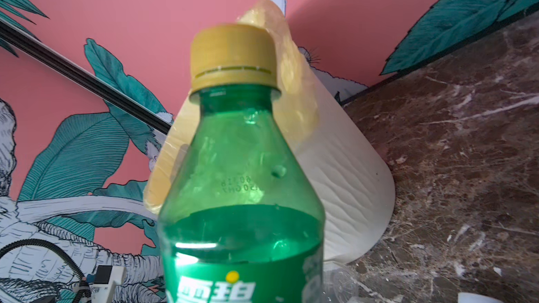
If objects were handed over in order from the top of the image to the bottom, which of the yellow cap at pixel column 233, row 50 or the green bottle at pixel column 253, row 234 would be handed over first?
The yellow cap.
Viewed upside down, would the yellow cap at pixel column 233, row 50 look higher in the photo than the green bottle at pixel column 253, row 234?
No.
